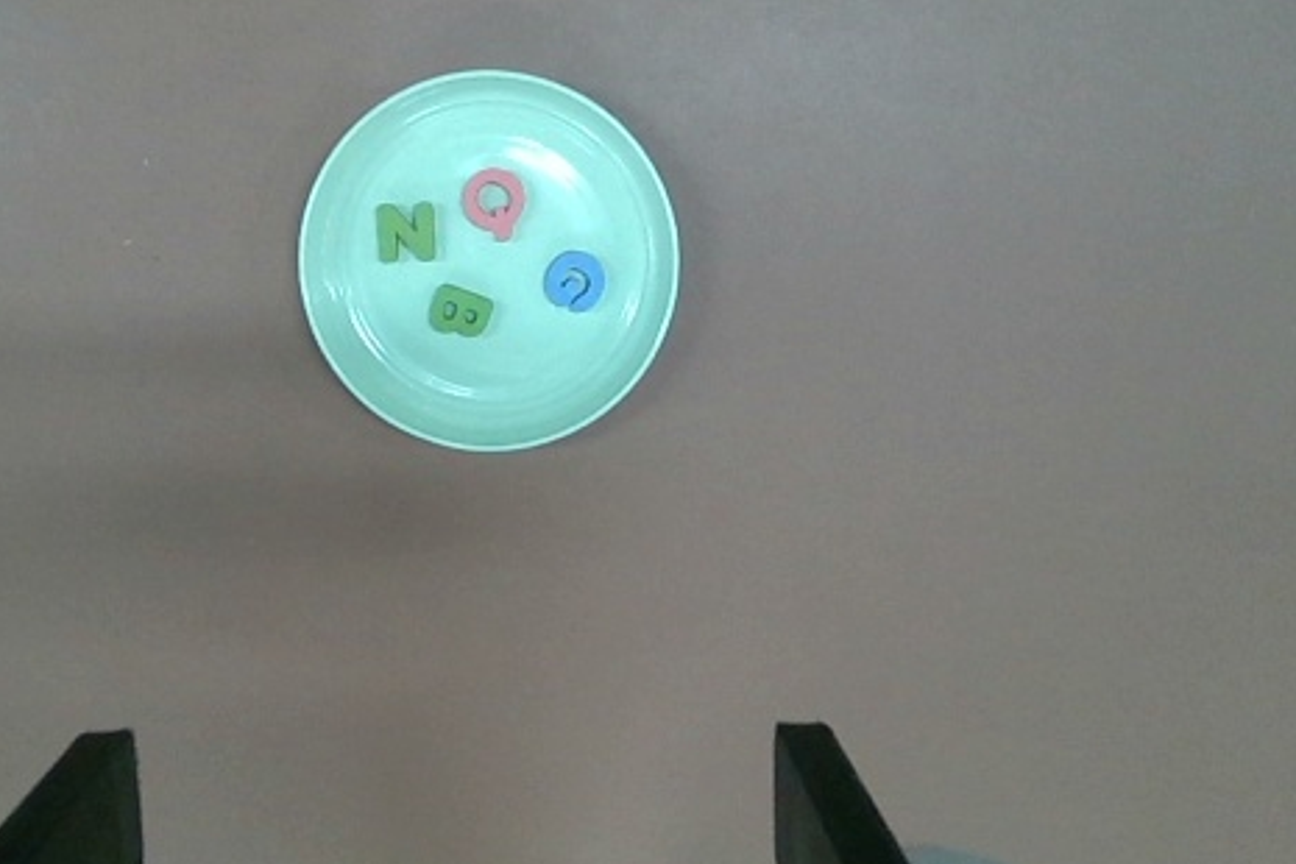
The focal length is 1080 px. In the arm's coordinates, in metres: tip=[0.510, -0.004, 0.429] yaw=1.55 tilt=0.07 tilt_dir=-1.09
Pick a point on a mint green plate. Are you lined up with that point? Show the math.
Mint green plate: pixel (486, 313)
Going straight down, the gripper lands at: (545, 346)
Error right in the picture ≈ -0.031 m
Error up in the picture ≈ 0.018 m
Picture right, in the arm's axes = (cos(yaw), sin(yaw)) = (cos(1.55), sin(1.55)) = (0.021, 1.000)
Picture up, in the arm's axes = (-sin(yaw), cos(yaw)) = (-1.000, 0.021)
Move = error right × picture right + error up × picture up = -0.031 × (0.021, 1.000) + 0.018 × (-1.000, 0.021) = (-0.019, -0.031) m
Goal = tip + move = (0.510, -0.004) + (-0.019, -0.031) = (0.491, -0.035) m
Length of the move = √((-0.019)² + (-0.031)²) = 0.036 m
Lined up (within 0.02 m)? 0.036 ≥ 0.02, so no
